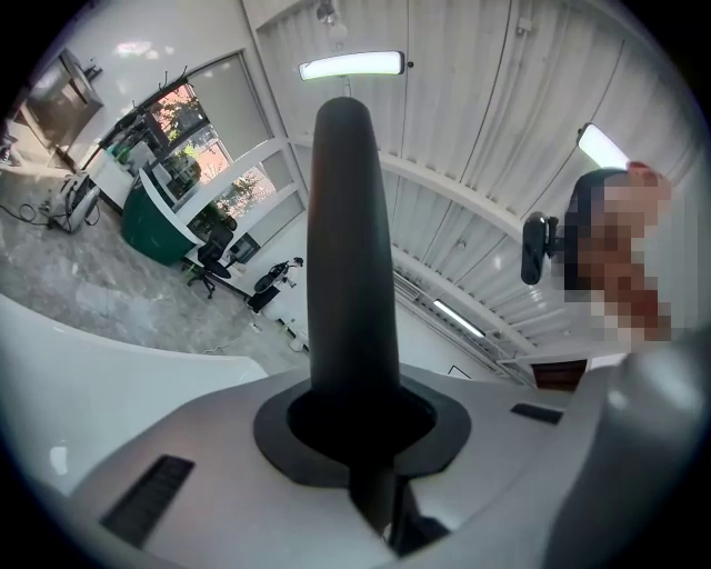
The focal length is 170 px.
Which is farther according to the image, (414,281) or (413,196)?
(414,281)

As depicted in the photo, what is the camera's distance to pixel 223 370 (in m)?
0.674

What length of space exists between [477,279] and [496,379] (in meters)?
3.221

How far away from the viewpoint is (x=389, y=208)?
2.444 meters

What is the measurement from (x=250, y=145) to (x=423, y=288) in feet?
14.031

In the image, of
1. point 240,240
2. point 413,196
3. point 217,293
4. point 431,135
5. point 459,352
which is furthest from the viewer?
point 459,352

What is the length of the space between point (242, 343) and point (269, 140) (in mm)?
3212

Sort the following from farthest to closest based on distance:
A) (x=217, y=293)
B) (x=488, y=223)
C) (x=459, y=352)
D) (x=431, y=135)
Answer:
(x=459, y=352) > (x=217, y=293) > (x=488, y=223) > (x=431, y=135)

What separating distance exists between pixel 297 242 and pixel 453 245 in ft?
11.586

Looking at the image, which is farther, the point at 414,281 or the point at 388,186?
the point at 414,281

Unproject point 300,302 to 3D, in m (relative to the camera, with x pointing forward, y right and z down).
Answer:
(4.360, -1.497, 0.650)

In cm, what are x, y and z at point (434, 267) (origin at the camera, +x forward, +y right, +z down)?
(275.0, 136.9, -20.0)

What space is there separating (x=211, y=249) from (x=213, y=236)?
295mm

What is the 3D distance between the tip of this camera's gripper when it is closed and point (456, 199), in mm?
1790

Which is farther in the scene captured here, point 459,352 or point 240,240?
point 459,352

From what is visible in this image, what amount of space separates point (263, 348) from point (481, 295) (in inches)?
141.27

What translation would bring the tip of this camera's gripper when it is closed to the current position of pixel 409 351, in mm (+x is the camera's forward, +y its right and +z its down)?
(3600, 1261, 1691)

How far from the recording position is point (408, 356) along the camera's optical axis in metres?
3.672

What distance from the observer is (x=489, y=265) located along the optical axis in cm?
186.7

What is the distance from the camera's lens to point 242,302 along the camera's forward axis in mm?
3121

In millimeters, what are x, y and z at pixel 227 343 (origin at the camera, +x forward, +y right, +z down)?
(1633, -1534, 779)

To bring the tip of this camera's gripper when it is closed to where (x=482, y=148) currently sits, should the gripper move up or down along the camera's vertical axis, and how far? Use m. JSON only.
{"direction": "up", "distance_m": 1.150}

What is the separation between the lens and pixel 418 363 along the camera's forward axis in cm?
357.4

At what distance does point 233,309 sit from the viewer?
2525 millimetres

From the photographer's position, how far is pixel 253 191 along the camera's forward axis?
259.2 centimetres

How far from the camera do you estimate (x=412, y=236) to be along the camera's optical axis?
2574mm

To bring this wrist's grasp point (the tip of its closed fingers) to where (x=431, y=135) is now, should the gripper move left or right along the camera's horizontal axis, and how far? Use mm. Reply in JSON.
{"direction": "right", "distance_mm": 701}
